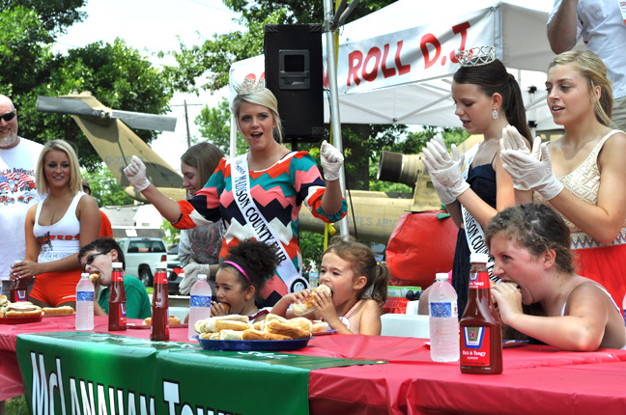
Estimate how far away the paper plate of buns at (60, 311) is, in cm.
381.1
